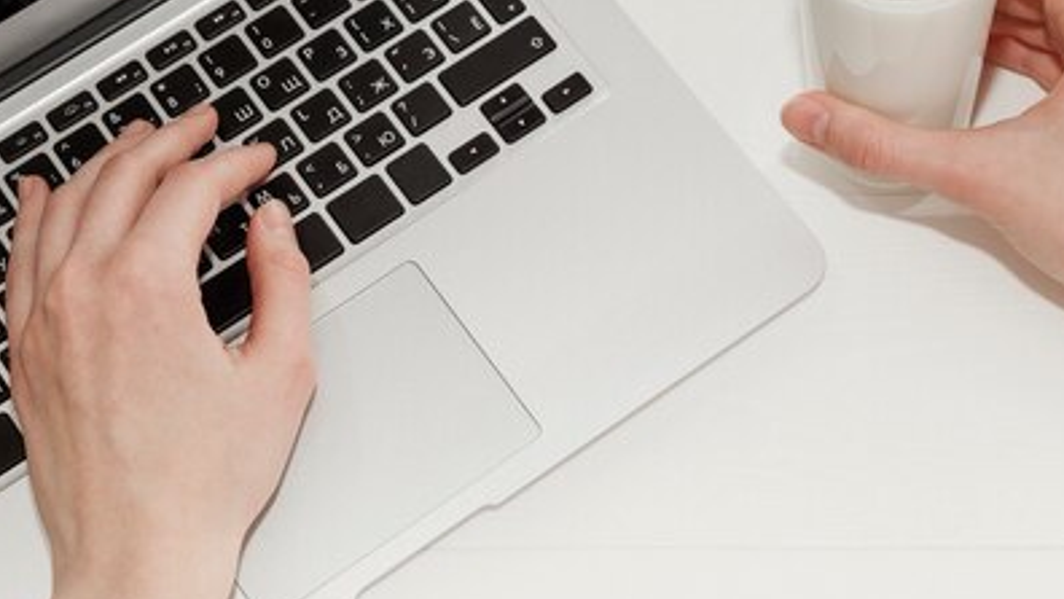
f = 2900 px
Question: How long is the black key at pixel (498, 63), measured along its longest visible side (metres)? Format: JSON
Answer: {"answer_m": 0.037}

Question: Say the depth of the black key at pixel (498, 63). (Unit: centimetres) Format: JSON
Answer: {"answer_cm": 93.7}

